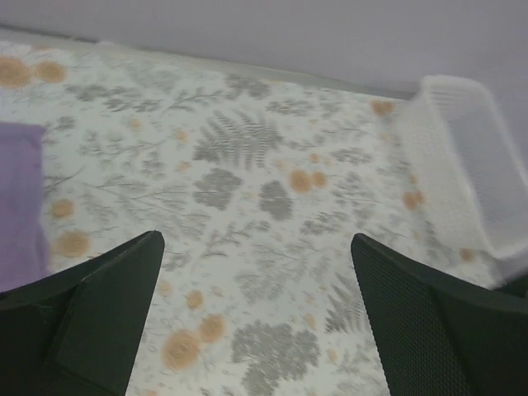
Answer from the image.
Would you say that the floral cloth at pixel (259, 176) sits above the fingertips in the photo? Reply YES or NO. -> YES.
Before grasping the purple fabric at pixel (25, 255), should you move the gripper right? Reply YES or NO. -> NO.
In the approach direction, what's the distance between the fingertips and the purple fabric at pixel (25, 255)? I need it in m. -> 0.066 m.
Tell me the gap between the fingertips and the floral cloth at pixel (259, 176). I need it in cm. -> 31.8 cm.
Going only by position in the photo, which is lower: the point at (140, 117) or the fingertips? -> The fingertips.
